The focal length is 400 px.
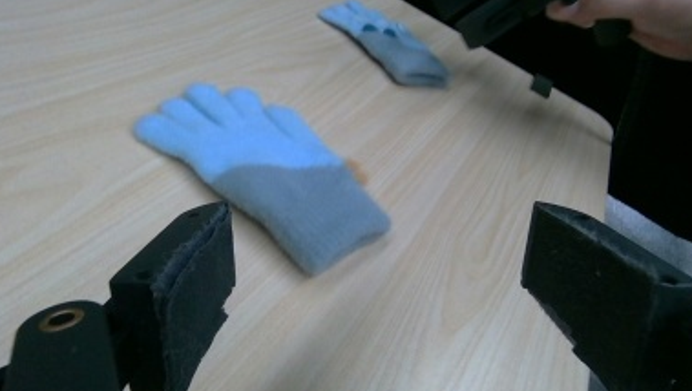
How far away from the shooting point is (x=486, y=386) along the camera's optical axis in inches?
6.56

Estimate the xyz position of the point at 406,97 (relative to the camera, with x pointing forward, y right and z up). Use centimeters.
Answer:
(31.2, 4.7, 7.7)

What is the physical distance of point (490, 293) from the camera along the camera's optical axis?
0.665 ft

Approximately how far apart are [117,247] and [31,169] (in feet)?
0.182

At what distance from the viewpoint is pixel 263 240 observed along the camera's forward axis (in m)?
0.182

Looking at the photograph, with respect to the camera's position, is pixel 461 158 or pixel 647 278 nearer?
pixel 647 278

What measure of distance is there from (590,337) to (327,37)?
315 millimetres

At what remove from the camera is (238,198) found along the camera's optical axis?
177mm

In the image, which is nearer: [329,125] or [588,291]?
[588,291]

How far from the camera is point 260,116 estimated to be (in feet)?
0.738

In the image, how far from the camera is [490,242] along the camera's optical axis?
229 millimetres

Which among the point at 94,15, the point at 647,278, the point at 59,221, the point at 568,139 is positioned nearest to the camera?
the point at 647,278

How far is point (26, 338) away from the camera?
2.22 inches

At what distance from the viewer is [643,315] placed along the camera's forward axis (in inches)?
2.57

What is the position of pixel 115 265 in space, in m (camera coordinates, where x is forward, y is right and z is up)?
(0.153, -0.089, -0.027)

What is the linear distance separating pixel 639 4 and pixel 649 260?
27.2 cm

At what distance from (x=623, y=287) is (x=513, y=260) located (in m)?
0.164

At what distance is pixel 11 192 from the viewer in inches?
6.26

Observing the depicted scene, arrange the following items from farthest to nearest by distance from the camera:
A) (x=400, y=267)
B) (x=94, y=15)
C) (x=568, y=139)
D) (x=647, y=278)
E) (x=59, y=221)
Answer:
(x=568, y=139) > (x=94, y=15) > (x=400, y=267) > (x=59, y=221) > (x=647, y=278)

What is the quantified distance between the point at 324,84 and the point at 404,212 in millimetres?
120

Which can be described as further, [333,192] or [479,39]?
[479,39]

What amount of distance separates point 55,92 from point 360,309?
0.189 meters

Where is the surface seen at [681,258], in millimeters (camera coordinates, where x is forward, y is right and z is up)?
(1314, 1123, -211)
